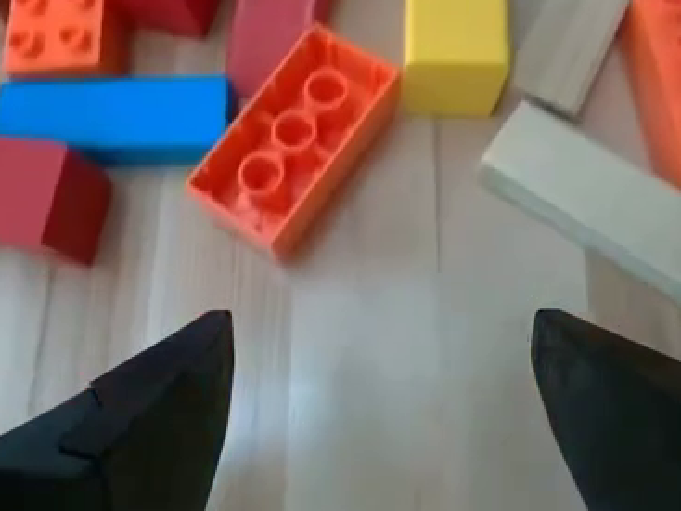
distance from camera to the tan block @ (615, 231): 17 cm
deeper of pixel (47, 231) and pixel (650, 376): Pixel (47, 231)
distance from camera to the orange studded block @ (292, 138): 18 cm
